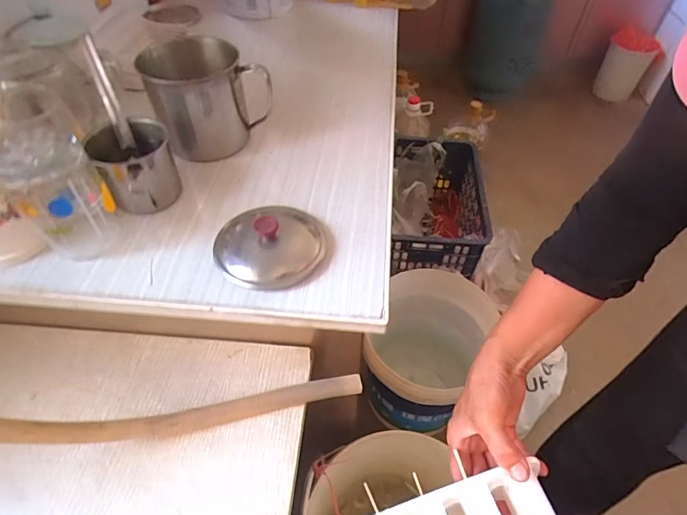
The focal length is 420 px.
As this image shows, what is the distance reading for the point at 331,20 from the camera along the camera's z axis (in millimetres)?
848

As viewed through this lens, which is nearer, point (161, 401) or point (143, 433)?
point (143, 433)

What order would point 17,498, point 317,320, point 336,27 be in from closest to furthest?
point 317,320 → point 17,498 → point 336,27

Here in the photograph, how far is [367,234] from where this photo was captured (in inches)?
16.35

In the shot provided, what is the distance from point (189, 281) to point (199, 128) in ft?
0.627

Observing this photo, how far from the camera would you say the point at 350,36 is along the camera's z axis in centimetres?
86.1

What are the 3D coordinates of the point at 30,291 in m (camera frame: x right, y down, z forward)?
(-0.272, 0.030, 0.369)

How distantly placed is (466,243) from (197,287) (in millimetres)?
915

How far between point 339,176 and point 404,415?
654mm

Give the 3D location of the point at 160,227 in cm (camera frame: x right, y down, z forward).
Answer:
(-18.2, -2.9, 42.1)

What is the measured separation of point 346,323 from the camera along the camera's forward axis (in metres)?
0.353

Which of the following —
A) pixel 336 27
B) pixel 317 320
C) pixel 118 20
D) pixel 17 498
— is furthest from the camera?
pixel 336 27

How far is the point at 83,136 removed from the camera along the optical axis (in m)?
0.421

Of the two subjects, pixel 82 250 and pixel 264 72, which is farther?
pixel 264 72

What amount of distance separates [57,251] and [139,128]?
0.145 meters

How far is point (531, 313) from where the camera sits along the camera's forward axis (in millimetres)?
386

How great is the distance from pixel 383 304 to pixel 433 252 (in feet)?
2.863

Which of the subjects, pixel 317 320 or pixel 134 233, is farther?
pixel 134 233

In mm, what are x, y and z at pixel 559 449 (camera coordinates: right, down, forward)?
(435, 386, 815)

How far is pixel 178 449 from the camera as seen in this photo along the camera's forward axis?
0.435 metres

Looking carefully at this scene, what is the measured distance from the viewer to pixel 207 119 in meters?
0.467

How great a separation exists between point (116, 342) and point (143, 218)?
18.6cm

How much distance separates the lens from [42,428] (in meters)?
0.381
